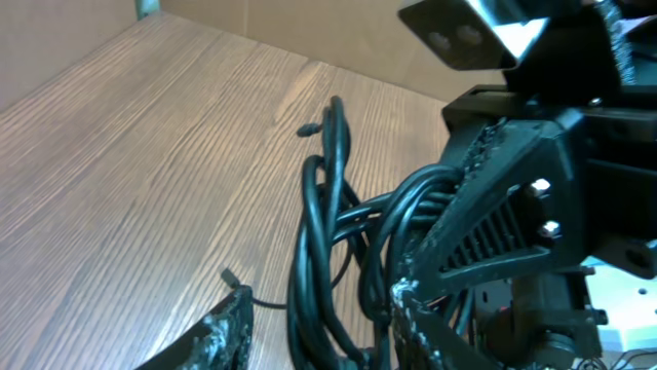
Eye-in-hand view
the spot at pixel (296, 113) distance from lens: 25.6 inches
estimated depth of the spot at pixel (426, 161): 25.2 inches
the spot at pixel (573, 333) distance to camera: 11.5 inches
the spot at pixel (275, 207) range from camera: 19.8 inches
